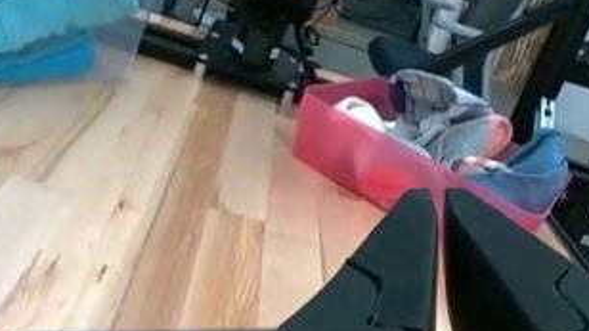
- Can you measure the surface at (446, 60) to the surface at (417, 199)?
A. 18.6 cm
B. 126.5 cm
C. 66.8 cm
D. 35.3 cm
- C
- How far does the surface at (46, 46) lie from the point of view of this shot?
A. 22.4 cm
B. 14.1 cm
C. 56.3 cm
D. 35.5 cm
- C
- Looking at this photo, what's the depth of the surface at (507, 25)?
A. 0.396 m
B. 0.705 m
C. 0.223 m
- B
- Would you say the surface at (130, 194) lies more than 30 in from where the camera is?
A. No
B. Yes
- A
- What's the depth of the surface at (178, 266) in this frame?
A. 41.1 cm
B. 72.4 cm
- A
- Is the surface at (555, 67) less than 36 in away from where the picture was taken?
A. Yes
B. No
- A
